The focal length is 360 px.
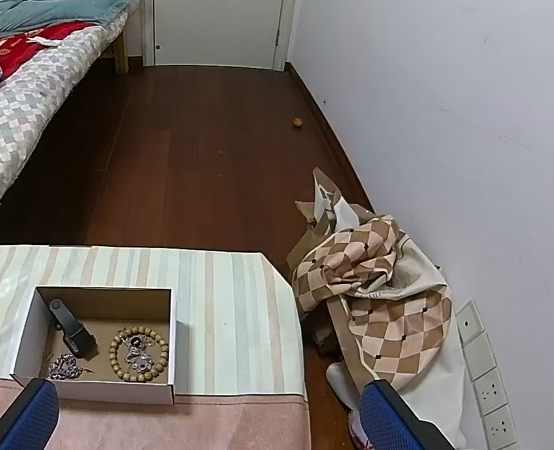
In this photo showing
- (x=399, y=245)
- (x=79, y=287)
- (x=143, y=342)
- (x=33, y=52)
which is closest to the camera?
(x=79, y=287)

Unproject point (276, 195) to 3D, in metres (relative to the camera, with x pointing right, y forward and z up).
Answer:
(0.000, 1.366, 0.109)

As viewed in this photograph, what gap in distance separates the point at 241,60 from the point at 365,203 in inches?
56.68

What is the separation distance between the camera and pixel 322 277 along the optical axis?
76.6 centimetres

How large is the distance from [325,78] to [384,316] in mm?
1313

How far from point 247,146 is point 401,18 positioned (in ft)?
2.825

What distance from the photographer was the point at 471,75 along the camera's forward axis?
749mm

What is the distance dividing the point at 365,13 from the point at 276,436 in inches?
55.97

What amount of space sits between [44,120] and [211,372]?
0.816 m

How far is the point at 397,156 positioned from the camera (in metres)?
1.131

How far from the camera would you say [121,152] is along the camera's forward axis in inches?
54.97

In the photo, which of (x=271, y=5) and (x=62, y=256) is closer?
(x=62, y=256)

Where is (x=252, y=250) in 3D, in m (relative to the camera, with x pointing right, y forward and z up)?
(-0.078, 1.154, -0.080)

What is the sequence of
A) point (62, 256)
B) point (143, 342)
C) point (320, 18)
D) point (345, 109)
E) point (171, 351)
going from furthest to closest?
1. point (320, 18)
2. point (345, 109)
3. point (62, 256)
4. point (143, 342)
5. point (171, 351)

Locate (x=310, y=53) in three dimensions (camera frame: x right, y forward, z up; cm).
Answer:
(22.0, 189.3, 96.5)

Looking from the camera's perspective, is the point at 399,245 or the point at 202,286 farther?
the point at 399,245

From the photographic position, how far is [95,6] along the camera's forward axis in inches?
53.71

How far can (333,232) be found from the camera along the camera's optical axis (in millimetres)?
985

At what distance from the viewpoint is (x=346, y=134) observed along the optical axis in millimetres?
1522

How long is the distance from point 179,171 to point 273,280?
0.977 metres

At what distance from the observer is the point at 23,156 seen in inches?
27.13

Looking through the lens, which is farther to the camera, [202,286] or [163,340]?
[202,286]

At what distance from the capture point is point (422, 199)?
100.0 cm
